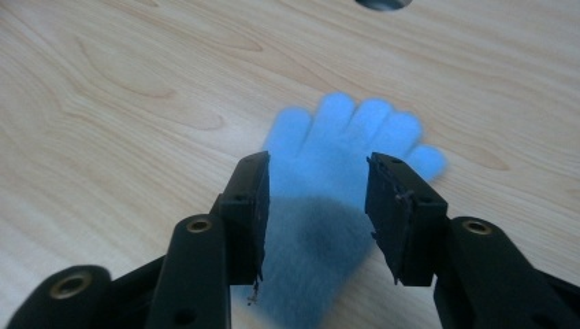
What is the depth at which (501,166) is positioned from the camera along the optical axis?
0.519 feet

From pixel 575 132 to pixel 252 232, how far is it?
0.20m

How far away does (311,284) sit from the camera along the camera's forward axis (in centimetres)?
11.5

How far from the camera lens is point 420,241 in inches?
2.85

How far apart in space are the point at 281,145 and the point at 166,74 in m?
0.10

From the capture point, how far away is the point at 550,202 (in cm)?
14.9

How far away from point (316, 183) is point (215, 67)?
0.11 meters

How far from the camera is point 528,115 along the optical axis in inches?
6.83

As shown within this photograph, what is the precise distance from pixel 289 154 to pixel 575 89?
7.14 inches

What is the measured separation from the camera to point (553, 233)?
0.463 ft

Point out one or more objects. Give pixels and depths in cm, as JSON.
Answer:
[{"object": "blue glove", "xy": [328, 170], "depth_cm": 15.6}]

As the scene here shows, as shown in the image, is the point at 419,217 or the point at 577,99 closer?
the point at 419,217

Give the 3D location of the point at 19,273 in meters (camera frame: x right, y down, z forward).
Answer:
(-0.125, 0.051, 0.138)

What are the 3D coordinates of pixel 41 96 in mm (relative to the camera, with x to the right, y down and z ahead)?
(-158, -43, 188)

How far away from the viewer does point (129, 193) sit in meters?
0.15

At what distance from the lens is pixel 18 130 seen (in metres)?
0.18

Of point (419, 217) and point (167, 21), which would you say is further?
point (167, 21)

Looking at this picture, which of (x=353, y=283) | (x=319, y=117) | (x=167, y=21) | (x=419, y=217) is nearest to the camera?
(x=419, y=217)
